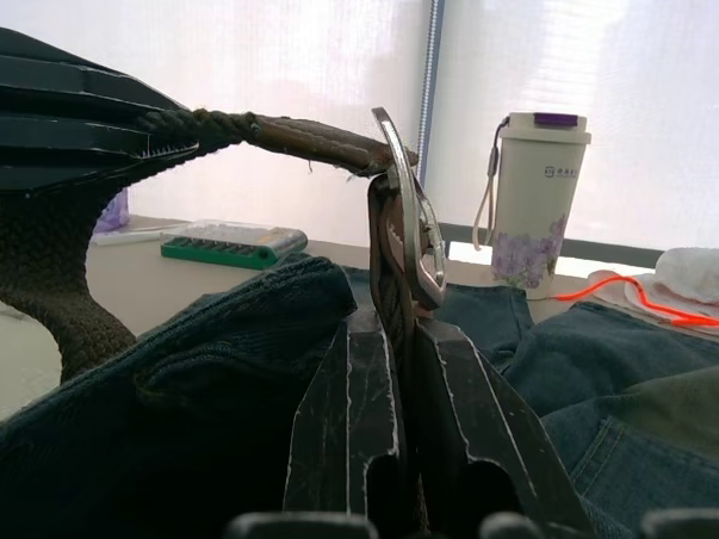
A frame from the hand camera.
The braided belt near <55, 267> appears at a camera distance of 137 mm.
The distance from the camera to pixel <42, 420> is 83 mm.
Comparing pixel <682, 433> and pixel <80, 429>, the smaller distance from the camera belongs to pixel <80, 429>.
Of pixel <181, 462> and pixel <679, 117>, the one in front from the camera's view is pixel <181, 462>.
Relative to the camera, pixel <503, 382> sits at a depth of 72 mm.
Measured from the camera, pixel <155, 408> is 87 mm away.
